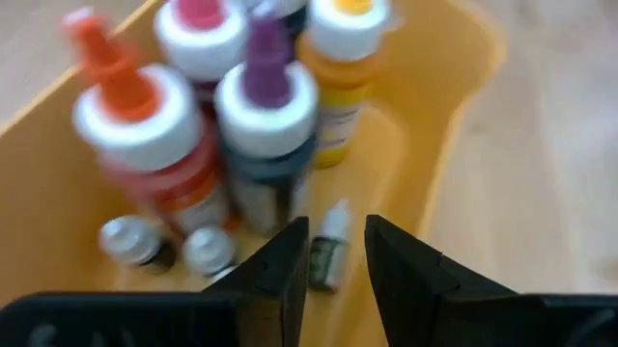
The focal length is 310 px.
In a horizontally flipped, selfie-style version of this photo, is the orange tray at 445,48 on the left or right?
Answer:
left
Want the white-capped vial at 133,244 closer to the image centre? Push it from which side, left or right?
Answer:
left
Which side of the image centre has room free of the white-capped vial, right or left?
Answer:
right
